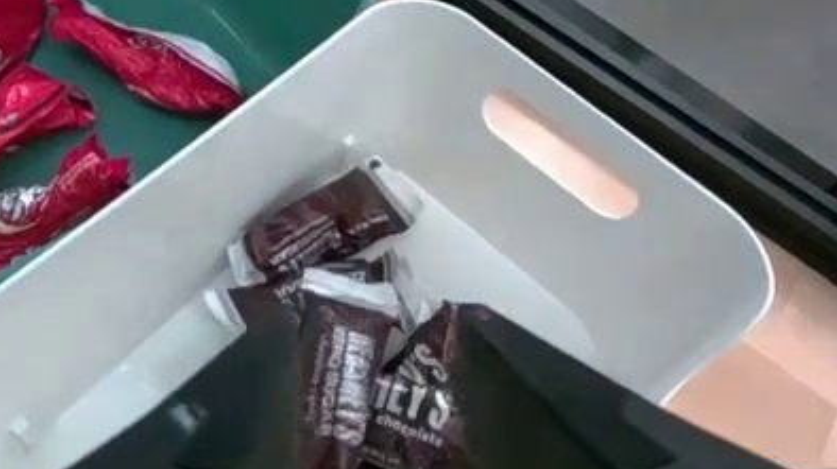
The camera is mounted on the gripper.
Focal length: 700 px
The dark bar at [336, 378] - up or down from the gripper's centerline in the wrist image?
The answer is down.
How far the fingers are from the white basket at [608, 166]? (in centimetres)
Roughly 13.1 cm.
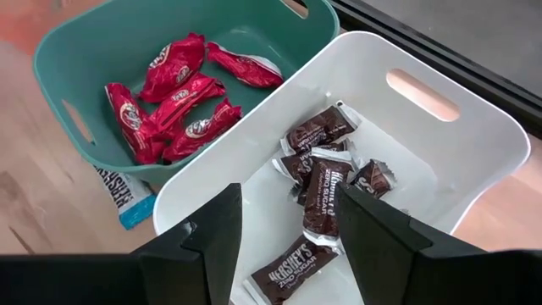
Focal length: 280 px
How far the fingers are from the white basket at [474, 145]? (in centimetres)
Roughly 14.7 cm.
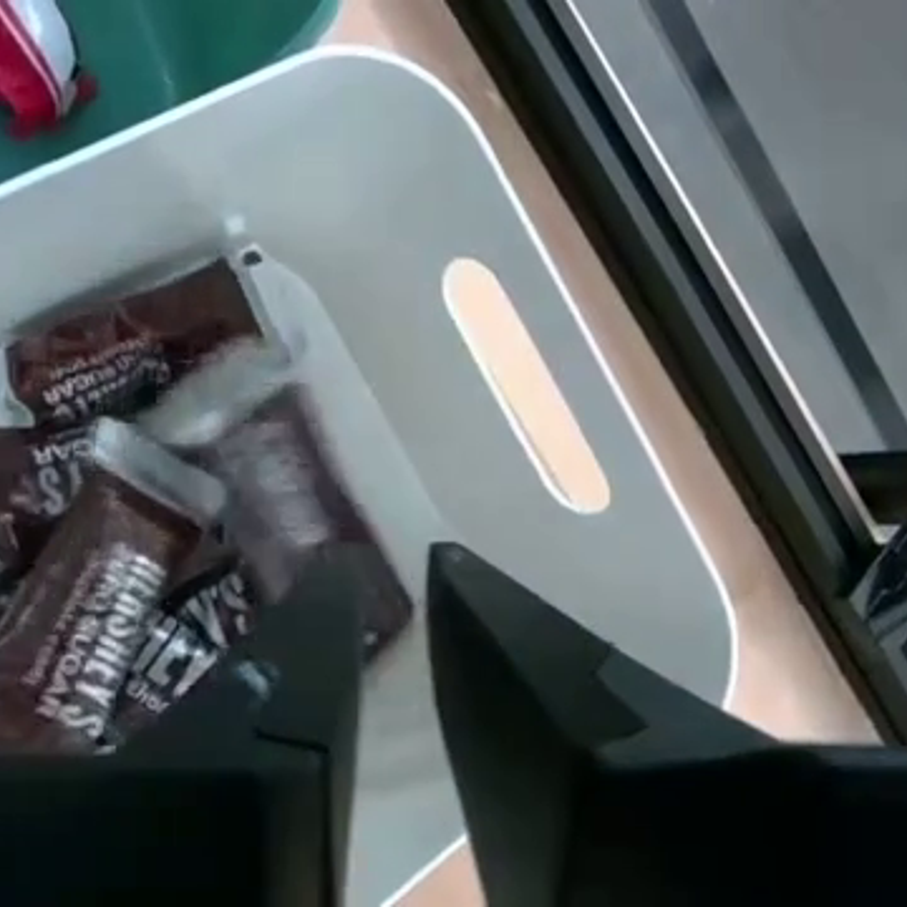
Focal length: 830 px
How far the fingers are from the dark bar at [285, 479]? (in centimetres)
Roughly 8.9 cm.
